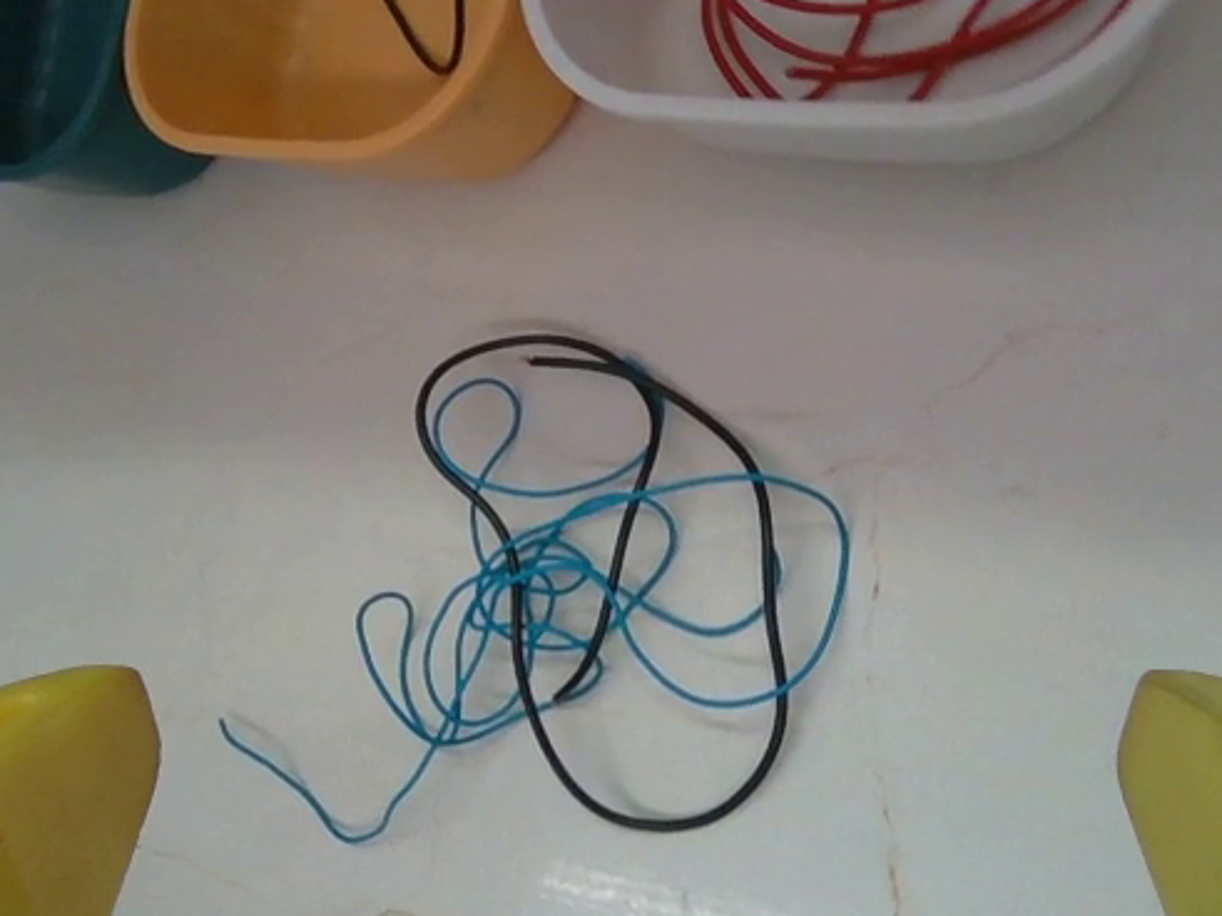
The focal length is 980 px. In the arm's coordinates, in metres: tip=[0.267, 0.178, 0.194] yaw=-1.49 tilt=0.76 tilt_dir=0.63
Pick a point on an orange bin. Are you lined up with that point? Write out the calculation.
Orange bin: pixel (267, 48)
Spot straight below the gripper: (945, 602)
Error right in the image ~ -0.242 m
Error up in the image ~ 0.201 m
Image right, in the arm's axes = (cos(yaw), sin(yaw)) = (cos(-1.49), sin(-1.49)) = (0.081, -0.997)
Image up, in the arm's axes = (-sin(yaw), cos(yaw)) = (0.997, 0.081)
Move = error right * image right + error up * image up = -0.242 * (0.081, -0.997) + 0.201 * (0.997, 0.081) = (0.181, 0.258) m
New position = tip + move = (0.267, 0.178) + (0.181, 0.258) = (0.448, 0.436) m
Distance to move = sqrt(0.181**2 + 0.258**2) = 0.315 m
Lined up (within 0.02 m)? 0.315 >= 0.02, so no
